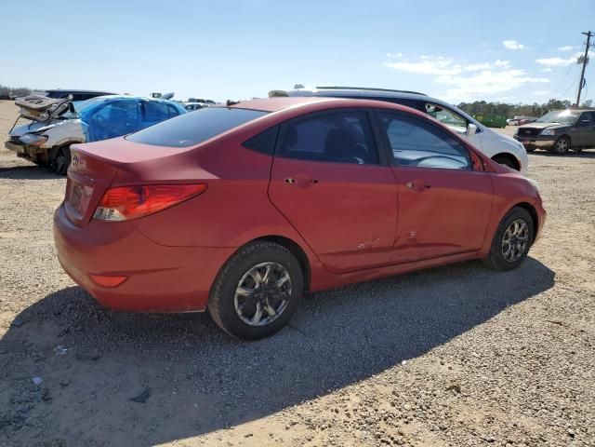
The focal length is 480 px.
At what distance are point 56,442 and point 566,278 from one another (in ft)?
15.5

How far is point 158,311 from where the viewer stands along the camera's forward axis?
306cm

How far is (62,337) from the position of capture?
3.31 metres

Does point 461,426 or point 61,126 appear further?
point 61,126

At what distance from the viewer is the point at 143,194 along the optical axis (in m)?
2.87

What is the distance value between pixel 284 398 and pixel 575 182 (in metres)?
10.9

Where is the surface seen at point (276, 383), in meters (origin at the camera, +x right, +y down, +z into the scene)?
(-0.13, 0.97, 2.94)

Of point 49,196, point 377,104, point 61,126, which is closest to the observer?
point 377,104

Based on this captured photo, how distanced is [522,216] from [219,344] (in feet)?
11.2

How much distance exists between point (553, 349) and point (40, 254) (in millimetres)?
4697

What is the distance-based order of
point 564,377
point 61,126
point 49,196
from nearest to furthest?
1. point 564,377
2. point 49,196
3. point 61,126

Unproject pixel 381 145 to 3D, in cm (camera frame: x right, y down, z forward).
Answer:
(68, -63, 391)

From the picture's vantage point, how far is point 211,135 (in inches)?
131

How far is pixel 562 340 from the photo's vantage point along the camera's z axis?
3609 millimetres

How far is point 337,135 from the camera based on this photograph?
146 inches

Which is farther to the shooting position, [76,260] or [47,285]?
[47,285]

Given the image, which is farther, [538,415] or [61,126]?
[61,126]

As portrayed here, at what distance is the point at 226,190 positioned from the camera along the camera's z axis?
306 centimetres

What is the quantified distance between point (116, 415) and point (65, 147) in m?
8.58

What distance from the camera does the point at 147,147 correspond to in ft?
11.1

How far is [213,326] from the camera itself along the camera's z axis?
11.8ft

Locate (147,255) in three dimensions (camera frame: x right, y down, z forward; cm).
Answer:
(-90, 19, 288)

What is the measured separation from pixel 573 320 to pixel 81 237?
3.80 m
